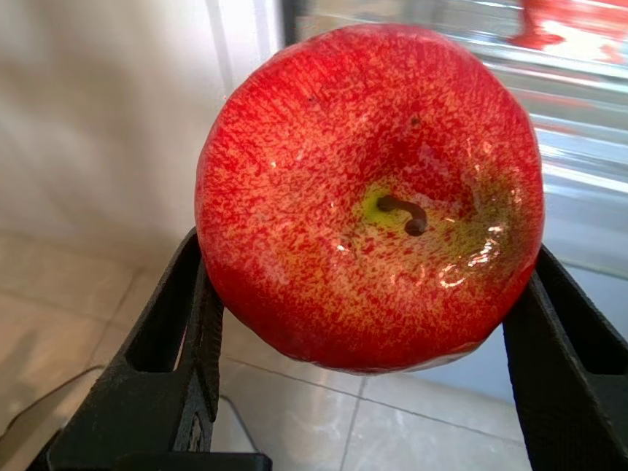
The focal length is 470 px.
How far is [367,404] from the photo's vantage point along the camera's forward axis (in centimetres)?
99.2

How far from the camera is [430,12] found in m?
0.457

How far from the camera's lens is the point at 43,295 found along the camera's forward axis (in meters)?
1.121

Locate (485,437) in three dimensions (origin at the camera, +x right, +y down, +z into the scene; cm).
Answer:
(35.3, 41.5, 94.8)

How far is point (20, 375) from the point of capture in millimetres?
1039

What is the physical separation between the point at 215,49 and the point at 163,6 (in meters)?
0.065

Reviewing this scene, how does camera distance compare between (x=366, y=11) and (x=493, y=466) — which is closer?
(x=366, y=11)

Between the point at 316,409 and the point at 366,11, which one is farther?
the point at 316,409

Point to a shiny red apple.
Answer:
(364,165)

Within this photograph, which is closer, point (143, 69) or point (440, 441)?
point (143, 69)

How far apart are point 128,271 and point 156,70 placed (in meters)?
0.681

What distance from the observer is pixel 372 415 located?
982mm

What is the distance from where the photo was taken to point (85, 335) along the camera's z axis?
1071mm

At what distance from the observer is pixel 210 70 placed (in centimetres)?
54.6

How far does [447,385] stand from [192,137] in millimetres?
734

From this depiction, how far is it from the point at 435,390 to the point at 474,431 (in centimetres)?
11.0

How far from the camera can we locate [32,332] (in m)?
1.082

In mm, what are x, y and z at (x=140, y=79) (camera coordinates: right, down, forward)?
(-215, -194, 587)
